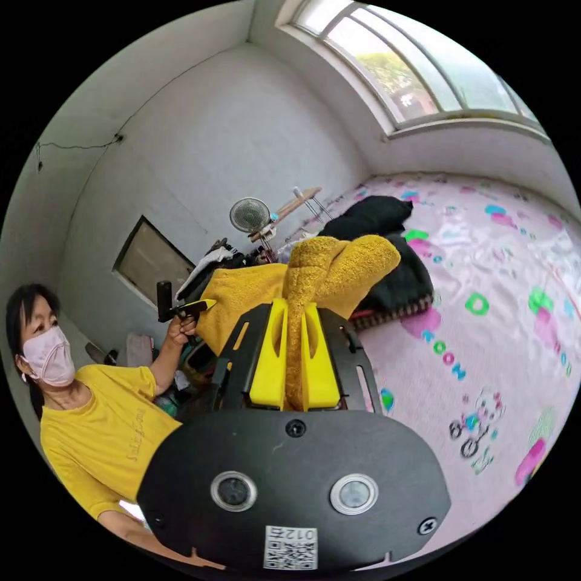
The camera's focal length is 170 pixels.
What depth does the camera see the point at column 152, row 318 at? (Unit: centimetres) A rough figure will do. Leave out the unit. 189
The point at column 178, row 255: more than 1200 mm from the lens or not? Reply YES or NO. YES
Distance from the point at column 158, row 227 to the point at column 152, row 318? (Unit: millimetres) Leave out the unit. 1297
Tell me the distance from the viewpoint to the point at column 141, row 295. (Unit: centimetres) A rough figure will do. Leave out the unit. 170
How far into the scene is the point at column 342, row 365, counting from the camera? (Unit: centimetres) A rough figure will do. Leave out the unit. 7
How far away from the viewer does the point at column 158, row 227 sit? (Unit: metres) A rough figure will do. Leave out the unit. 1.30
